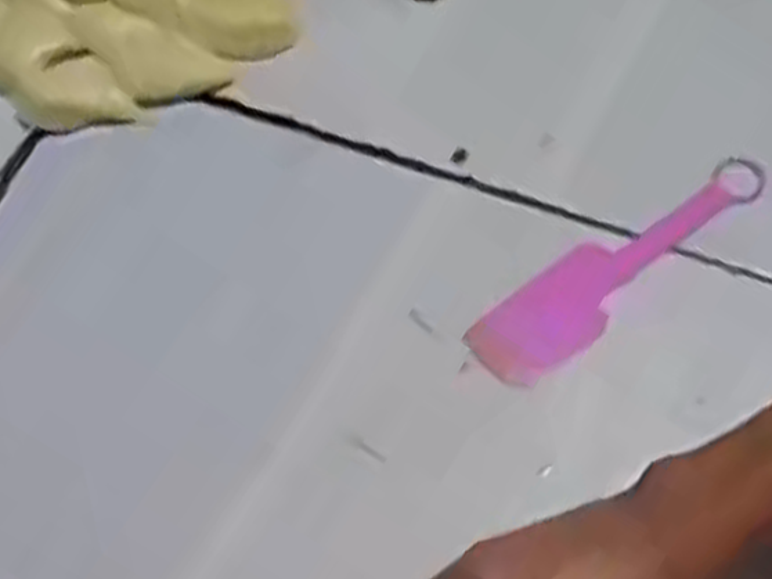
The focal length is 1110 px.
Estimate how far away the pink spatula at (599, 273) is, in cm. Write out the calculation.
Endpoints: (484, 370), (756, 163)
Physical size ≈ 17.7 cm
Size in pixels = sqrt((756 - 484)^2 + (370 - 163)^2) = 342 px
Distance = focal length * physical size / size in pixels = 1110 * 17.7 / 342 = 57.4 cm
